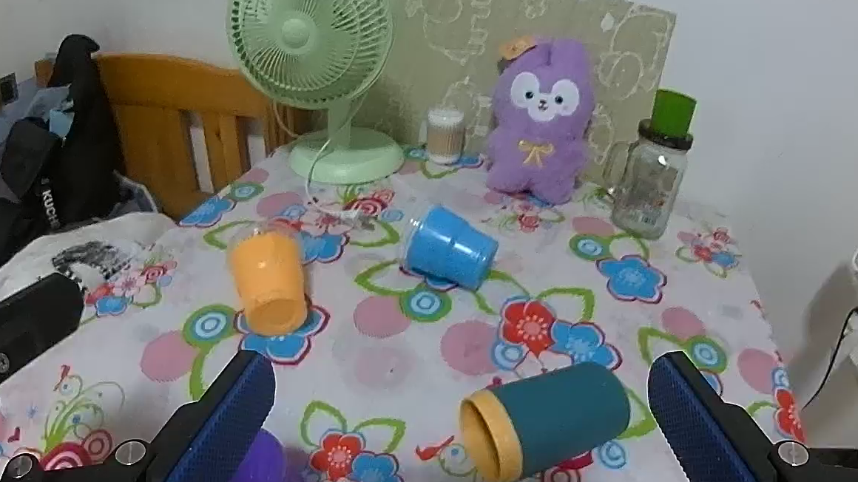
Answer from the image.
Could the robot's hand less easily wrap fully around the blue cup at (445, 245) than around the purple plush toy? Answer: no
Cropping in from just one edge, from which edge, top or bottom, would the purple plush toy survive longer than the blue cup? Answer: bottom
Would recording the width of the purple plush toy in place of the width of the blue cup overestimate or underestimate the true width of the blue cup? Answer: overestimate
